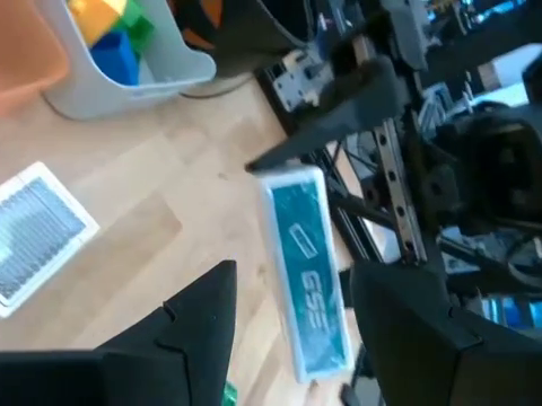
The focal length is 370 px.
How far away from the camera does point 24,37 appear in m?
0.239

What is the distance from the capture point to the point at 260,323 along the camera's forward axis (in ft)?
1.427

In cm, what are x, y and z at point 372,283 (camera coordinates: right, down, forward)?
(2.4, 1.9, 8.8)

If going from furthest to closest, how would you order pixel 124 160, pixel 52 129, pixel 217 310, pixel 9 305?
pixel 124 160, pixel 52 129, pixel 9 305, pixel 217 310

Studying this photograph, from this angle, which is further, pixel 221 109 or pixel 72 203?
pixel 221 109

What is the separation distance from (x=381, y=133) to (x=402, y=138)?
0.011 metres

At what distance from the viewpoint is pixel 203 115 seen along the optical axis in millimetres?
446

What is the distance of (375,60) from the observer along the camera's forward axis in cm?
17.0

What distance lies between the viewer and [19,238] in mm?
238

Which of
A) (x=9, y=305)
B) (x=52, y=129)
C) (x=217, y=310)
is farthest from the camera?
(x=52, y=129)

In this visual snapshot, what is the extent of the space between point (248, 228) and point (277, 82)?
9.73 inches

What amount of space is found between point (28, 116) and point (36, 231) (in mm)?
97

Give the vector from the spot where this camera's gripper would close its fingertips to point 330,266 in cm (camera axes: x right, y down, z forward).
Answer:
(2.3, 1.1, 7.1)

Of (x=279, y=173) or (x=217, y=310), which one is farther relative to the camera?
(x=279, y=173)

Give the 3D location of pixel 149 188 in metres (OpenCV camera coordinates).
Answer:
(-0.120, -0.014, 0.355)

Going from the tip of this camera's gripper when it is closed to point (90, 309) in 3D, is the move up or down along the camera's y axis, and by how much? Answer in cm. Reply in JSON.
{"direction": "down", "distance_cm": 6.4}

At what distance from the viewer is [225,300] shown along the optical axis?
84 millimetres

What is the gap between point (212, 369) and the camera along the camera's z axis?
0.246ft

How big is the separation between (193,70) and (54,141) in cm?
14.5

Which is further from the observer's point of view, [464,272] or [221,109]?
[464,272]

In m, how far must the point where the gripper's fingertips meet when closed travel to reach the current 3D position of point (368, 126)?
0.096

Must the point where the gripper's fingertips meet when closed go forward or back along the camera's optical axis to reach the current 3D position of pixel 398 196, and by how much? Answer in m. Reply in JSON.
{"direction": "forward", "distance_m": 0.090}

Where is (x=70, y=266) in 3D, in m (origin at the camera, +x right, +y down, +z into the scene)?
(-0.156, 0.050, 0.277)

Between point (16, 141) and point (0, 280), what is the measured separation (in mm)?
108

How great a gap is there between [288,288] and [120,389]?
0.142m

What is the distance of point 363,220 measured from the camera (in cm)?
70.9

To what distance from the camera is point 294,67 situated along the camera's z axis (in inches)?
24.75
